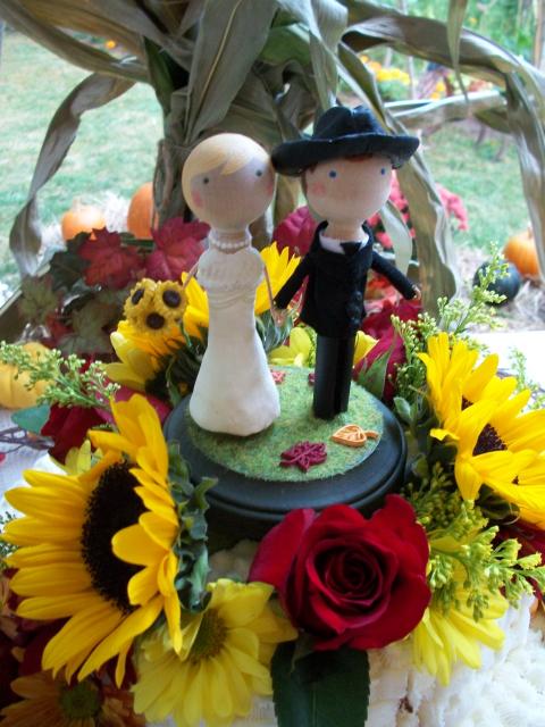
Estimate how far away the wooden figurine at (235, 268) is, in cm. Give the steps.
Endpoints: (227, 133), (235, 434)
True size ~ 12.5 cm
Size in pixels = sqrt((235 - 227)**2 + (434 - 133)**2) = 301 px
Focal length ~ 730 px
Distance from the camera = focal length * true size / size in pixels = 730 * 12.5 / 301 = 30.3 cm
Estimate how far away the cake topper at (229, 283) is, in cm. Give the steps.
Endpoints: (227, 132), (233, 435)
True size ~ 12.6 cm
Size in pixels = sqrt((233 - 227)**2 + (435 - 132)**2) = 303 px
Distance from the camera = focal length * true size / size in pixels = 730 * 12.6 / 303 = 30.4 cm
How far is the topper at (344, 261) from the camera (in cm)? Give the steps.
Endpoints: (344, 107), (344, 412)
True size ~ 12.8 cm
Size in pixels = 412 - 107 = 305 px
Distance from the camera = focal length * true size / size in pixels = 730 * 12.8 / 305 = 30.6 cm
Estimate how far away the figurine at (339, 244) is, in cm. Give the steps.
Endpoints: (343, 106), (343, 412)
True size ~ 12.9 cm
Size in pixels = 412 - 106 = 306 px
Distance from the camera = focal length * true size / size in pixels = 730 * 12.9 / 306 = 30.8 cm
